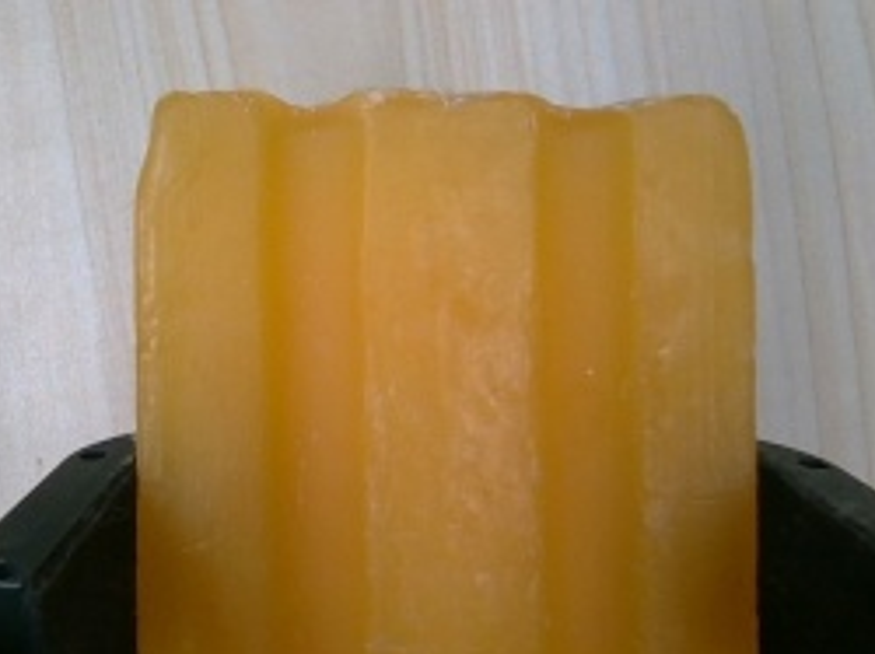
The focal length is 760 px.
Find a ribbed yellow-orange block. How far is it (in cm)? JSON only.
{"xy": [449, 428], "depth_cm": 7.7}
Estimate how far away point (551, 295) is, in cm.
7.8
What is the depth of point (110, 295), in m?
0.169
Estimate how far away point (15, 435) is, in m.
0.169
